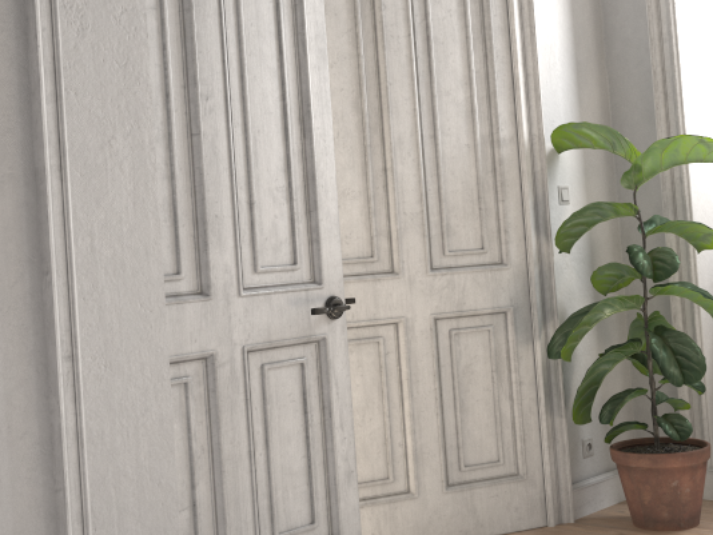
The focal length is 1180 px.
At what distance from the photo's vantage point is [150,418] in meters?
3.44

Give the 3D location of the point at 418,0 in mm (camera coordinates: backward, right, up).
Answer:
(-4697, 249, 1070)

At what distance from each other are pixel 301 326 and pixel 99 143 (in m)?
0.97

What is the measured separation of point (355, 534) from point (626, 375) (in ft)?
5.97

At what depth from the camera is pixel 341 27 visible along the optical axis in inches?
180

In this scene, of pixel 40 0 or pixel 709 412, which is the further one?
pixel 709 412

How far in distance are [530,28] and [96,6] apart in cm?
213

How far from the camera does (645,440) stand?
4.97m

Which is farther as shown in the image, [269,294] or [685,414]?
[685,414]

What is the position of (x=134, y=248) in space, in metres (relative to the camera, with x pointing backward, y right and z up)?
(-3.42, -0.64, 0.05)

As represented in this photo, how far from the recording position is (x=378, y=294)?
181 inches

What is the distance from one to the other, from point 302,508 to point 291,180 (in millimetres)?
1080

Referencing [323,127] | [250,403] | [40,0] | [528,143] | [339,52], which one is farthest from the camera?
[528,143]

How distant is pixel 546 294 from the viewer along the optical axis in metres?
4.89

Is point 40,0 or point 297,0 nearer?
point 40,0

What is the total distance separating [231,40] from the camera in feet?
12.4

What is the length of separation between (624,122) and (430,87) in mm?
1094

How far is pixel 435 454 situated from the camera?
4.68 meters

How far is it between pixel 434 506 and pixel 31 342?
2042 millimetres

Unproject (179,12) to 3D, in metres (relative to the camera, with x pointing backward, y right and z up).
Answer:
(-3.62, -0.55, 0.79)

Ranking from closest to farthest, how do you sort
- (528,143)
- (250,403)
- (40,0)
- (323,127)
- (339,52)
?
(40,0)
(250,403)
(323,127)
(339,52)
(528,143)

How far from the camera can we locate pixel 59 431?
3.17 metres

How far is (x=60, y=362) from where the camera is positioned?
3198 mm
